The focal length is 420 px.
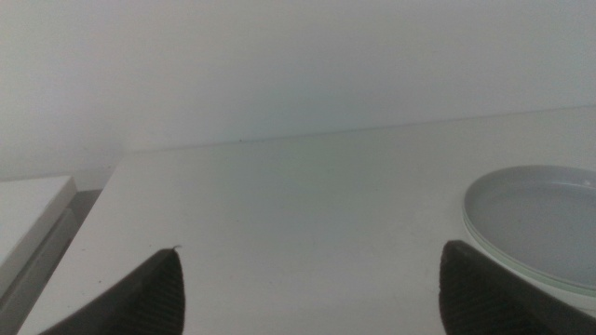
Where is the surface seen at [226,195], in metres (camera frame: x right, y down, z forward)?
(-0.089, 0.031, 0.492)

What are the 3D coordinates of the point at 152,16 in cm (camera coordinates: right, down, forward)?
(-19.4, -19.8, 54.6)

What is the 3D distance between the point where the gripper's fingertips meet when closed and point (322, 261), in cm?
26.5

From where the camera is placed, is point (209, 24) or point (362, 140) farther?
point (362, 140)

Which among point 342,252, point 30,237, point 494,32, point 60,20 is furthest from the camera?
point 494,32

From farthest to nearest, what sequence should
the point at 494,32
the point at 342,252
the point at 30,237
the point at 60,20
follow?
1. the point at 494,32
2. the point at 60,20
3. the point at 30,237
4. the point at 342,252

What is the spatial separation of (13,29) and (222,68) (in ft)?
0.869

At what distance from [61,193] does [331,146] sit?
35.3cm

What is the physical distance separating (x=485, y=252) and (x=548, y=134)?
293 mm

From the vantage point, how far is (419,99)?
24.95 inches

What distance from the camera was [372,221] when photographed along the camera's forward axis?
42.7 cm

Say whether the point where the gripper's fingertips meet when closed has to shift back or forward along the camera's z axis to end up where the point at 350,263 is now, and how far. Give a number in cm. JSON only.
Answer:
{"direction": "forward", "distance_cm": 25.3}

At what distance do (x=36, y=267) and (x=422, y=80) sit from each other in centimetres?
55.0

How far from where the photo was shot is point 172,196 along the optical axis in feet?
1.638

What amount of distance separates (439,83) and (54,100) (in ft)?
1.785

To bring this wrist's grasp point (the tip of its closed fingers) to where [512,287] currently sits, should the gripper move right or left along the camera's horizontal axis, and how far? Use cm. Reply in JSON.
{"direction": "right", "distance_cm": 4.0}

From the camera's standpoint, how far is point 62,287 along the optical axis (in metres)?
0.374

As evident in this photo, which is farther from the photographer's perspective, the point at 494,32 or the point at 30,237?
the point at 494,32

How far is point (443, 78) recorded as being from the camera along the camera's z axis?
623 mm

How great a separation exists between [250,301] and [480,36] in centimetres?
49.0

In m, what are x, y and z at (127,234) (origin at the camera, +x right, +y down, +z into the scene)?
(-0.181, 0.068, 0.438)

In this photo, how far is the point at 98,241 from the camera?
43.1 centimetres

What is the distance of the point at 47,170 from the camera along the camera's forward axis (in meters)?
0.623

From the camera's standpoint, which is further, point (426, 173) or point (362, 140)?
point (362, 140)

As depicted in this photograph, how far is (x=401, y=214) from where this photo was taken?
1.420ft

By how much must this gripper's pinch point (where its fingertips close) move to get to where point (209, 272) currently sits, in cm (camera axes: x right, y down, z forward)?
(-8.6, 6.3, 25.8)

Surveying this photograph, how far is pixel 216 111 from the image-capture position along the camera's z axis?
0.608 meters
